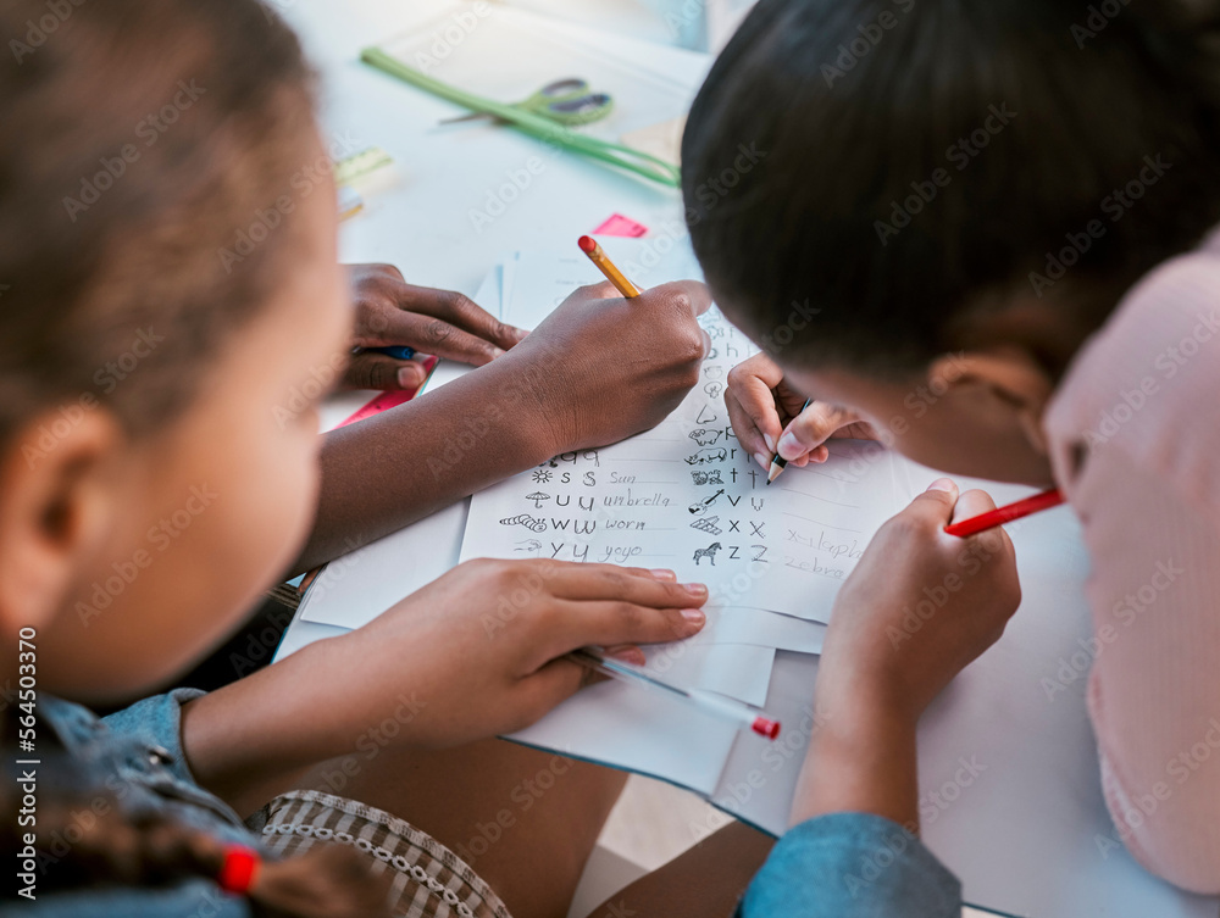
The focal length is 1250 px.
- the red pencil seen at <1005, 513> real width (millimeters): 6
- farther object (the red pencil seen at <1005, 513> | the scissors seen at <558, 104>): scissors
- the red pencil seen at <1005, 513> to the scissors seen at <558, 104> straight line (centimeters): 46
